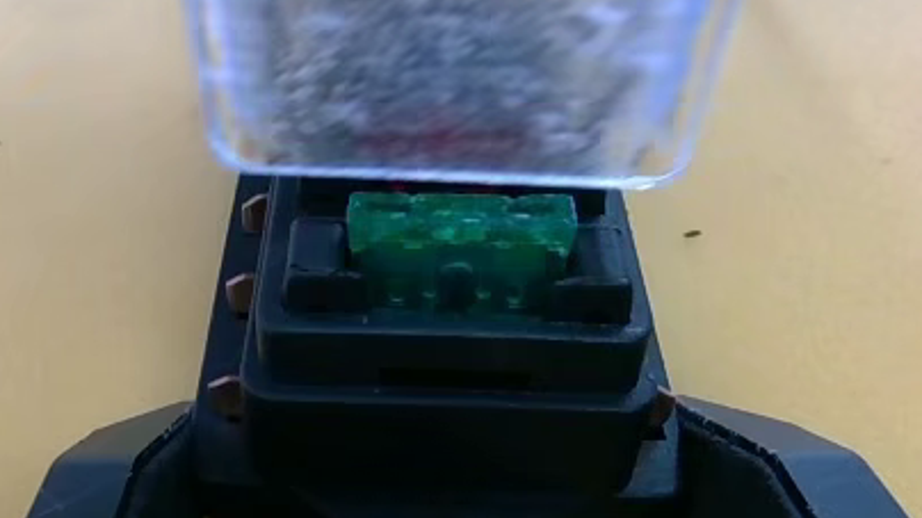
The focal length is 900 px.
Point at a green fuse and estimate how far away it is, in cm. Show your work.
Position in the image: (464, 256)
Opposite edges: (349, 251), (571, 254)
Span in pixels = sqrt((571 - 349)^2 + (254 - 251)^2) = 222 px
Real span: about 2.1 cm
Depth = focal length * real span / span in pixels = 900 * 2.1 / 222 = 8.5 cm
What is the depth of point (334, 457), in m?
0.09
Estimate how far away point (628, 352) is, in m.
0.08
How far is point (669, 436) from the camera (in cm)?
9.1
